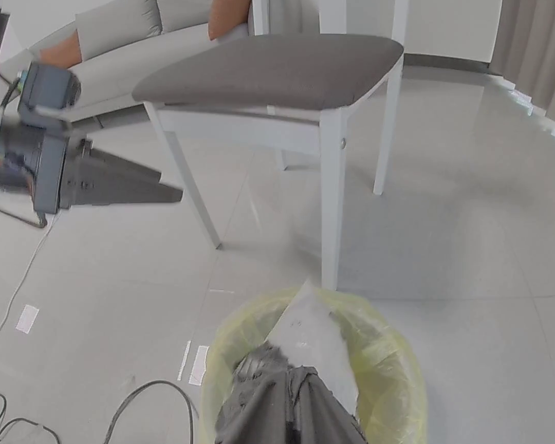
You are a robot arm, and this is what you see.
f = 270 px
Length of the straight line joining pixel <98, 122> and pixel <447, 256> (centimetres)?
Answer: roughly 203.5 centimetres
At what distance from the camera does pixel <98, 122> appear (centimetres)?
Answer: roughly 155.3 centimetres
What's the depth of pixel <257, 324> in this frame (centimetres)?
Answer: roughly 29.9 centimetres
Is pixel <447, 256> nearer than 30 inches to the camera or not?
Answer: yes
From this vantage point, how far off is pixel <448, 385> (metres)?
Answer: roughly 0.393 metres
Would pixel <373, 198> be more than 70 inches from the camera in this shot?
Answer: no
